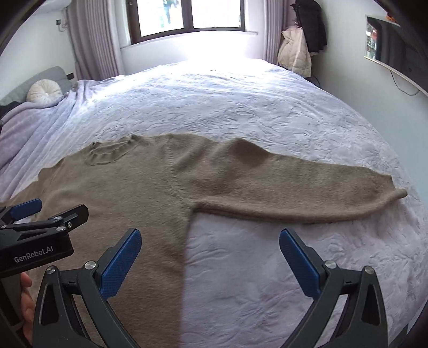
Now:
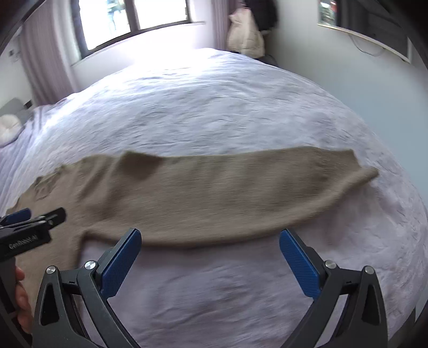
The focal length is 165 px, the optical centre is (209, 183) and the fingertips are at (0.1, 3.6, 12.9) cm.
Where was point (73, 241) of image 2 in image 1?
[181, 211]
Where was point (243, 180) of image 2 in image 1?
[331, 182]
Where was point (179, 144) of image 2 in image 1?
[277, 145]
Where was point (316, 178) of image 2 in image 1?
[372, 190]
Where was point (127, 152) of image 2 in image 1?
[238, 140]
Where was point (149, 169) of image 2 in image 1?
[259, 159]
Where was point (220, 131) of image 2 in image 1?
[306, 142]
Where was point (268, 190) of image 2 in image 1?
[347, 191]
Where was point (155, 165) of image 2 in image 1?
[264, 157]
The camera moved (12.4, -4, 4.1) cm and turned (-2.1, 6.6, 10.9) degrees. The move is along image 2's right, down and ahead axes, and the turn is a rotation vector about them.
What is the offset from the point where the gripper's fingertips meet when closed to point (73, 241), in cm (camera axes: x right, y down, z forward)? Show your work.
Match in image 1: (181, 211)
Lens distortion: too large to triangulate
Depth ≈ 15.9 cm
Right of the camera ≈ -18.6 cm
Down from the camera ≈ 8.0 cm
From the fingertips = (right, down, depth) - fingertips = (-18.6, 8.0, 15.9) - (0.1, 3.6, 12.9) = (-18.7, 4.4, 3.0) cm
Would closing now pinch that exact spot? no
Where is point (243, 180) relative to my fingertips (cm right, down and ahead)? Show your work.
Match in image 1: (331, 182)
Lens distortion: too large to triangulate
Depth ≈ 18.5 cm
Right of the camera = (x - centre x) × depth / focal length = (243 - 209) × 18.5 / 165 = 3.8 cm
Down from the camera = (y - centre y) × depth / focal length = (180 - 183) × 18.5 / 165 = -0.3 cm
From the fingertips = (right, down, depth) - fingertips = (3.8, -0.3, 18.5) - (0.1, 3.6, 12.9) = (3.7, -3.9, 5.6) cm
Would closing now pinch that exact spot? no
